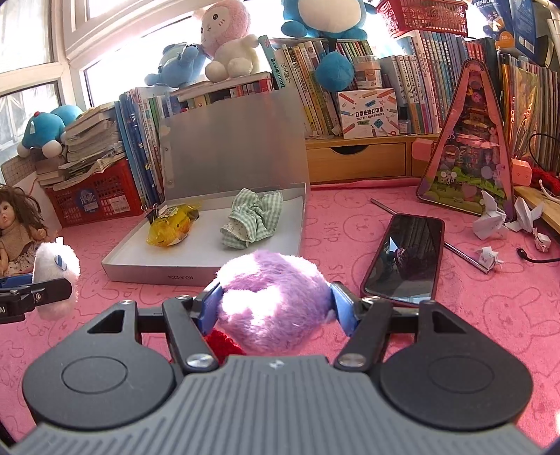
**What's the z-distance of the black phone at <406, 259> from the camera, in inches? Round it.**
11 in

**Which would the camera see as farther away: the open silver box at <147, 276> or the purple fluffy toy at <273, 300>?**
The open silver box

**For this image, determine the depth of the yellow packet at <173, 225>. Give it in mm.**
401 mm

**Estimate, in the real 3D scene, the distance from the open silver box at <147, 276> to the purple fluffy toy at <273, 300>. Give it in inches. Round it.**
11 in

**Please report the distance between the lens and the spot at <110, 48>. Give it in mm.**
586 mm

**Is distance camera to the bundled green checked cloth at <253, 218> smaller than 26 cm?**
No

